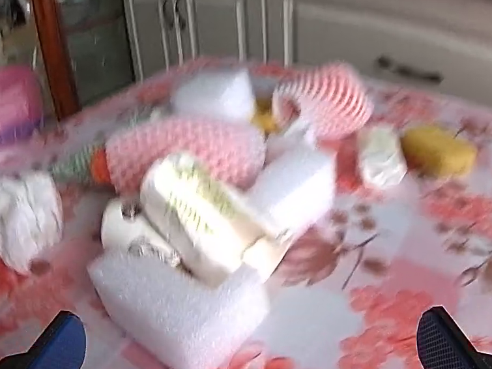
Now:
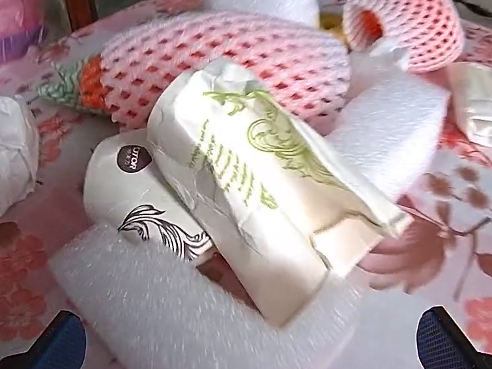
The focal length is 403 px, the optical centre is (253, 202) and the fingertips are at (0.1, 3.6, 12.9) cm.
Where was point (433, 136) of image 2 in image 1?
[327, 186]
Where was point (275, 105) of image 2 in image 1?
[209, 177]
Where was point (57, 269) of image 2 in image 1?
[92, 270]
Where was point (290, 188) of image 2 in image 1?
[224, 223]
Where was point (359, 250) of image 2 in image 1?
[269, 258]
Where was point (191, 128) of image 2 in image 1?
[164, 192]
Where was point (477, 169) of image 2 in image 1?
[370, 204]
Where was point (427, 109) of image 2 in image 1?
[315, 170]
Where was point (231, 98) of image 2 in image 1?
[185, 174]
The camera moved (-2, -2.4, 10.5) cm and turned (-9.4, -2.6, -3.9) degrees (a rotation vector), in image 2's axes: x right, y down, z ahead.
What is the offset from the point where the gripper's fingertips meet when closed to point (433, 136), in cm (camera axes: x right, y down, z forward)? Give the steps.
In image 1: (327, 186)
Lens distortion: too large to triangulate
Depth ≈ 18.8 cm
Right of the camera ≈ 9.1 cm
Down from the camera ≈ -3.4 cm
From the fingertips = (right, down, depth) - fingertips = (9.1, -3.4, 18.8) - (0.1, 3.6, 12.9) = (9.0, -7.0, 5.9) cm
Is that point where the fingertips would close? no
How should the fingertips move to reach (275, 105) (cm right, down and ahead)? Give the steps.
In image 1: (209, 177)
Lens distortion: small
With the camera's turn undone = (209, 177) rotated by (9.4, 2.6, 3.9) degrees = (231, 107)
Parallax in x = 231 - 275 = -44 px
Pixels from centre = 231 - 253 = -22 px
Depth = (focal length × move right - pixels from centre × move ahead) / parallax = (403 × (-2) - (-22) × 10.5) / (-44) = (-806 - (-231)) / (-44) = -575 / (-44) = 13.1 cm
Right of the camera = (x - centre x) × depth / focal length = (275 - 253) × 13.1 / 403 = 0.7 cm
Down from the camera = (y - centre y) × depth / focal length = (105 - 202) × 13.1 / 403 = -3.2 cm
From the fingertips = (right, down, depth) - fingertips = (0.7, -3.2, 13.1) - (0.1, 3.6, 12.9) = (0.6, -6.8, 0.2) cm
Is that point where the fingertips would close? no
